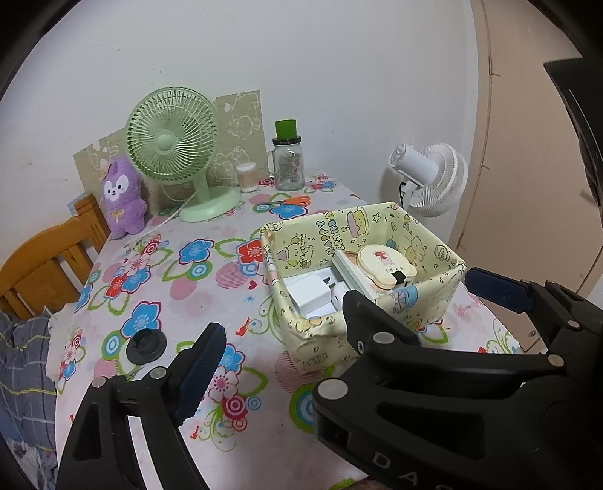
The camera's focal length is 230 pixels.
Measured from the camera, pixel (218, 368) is 24.1 centimeters away.
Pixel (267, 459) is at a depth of 16.2 centimeters.
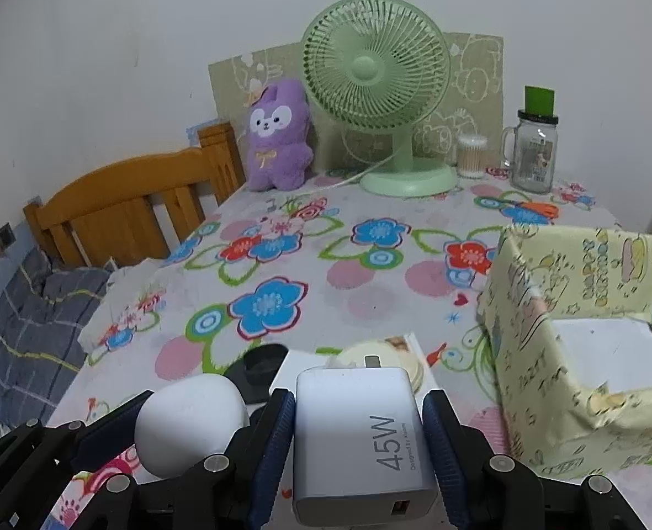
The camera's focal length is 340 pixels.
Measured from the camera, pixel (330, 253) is 41.5 centimeters away.
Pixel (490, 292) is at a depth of 24.3 centimeters.
